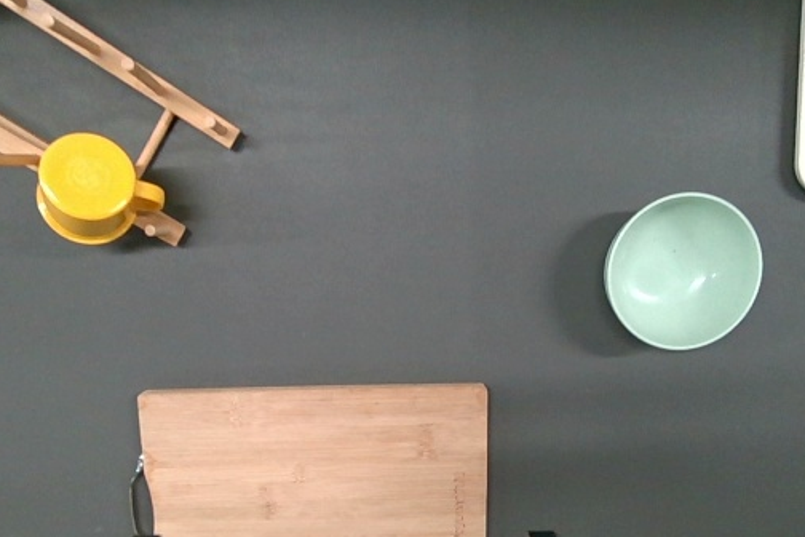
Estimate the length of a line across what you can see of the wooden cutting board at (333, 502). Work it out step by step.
Actual size ≈ 32.5 cm
Edge pixels: (154, 506), (486, 499)
Size in pixels = √((486 − 154)² + (506 − 499)²) = 332 px
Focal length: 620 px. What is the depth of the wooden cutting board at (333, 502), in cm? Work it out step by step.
Depth = focal length × actual size ÷ size in pixels = 620 × 32.5 ÷ 332 = 60.7 cm
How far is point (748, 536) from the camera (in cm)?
62.8
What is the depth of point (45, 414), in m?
0.598
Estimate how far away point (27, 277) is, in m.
0.576
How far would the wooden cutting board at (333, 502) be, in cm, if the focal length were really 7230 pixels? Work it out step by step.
Depth = focal length × actual size ÷ size in pixels = 7230 × 32.5 ÷ 332 = 707.8 cm
